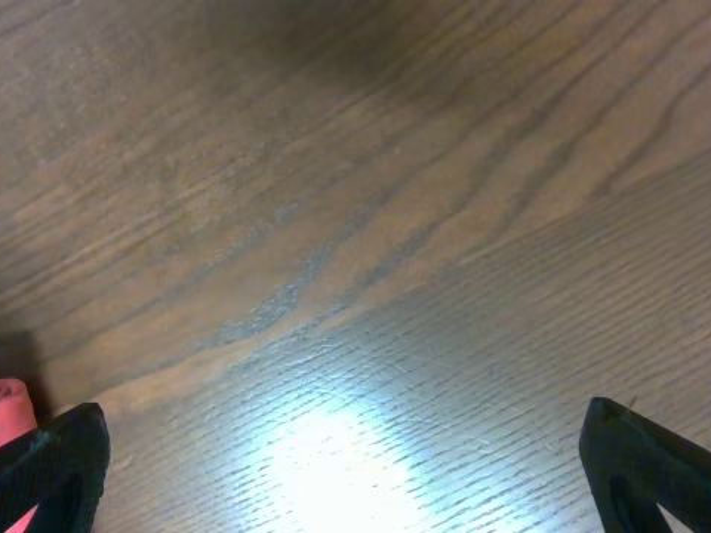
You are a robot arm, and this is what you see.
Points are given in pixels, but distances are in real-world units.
- straight-line distance point (348, 116) to point (440, 273): 0.083 m.
- camera depth of point (437, 227): 0.222 m.
- point (440, 273) depth from viewpoint: 0.225 m.
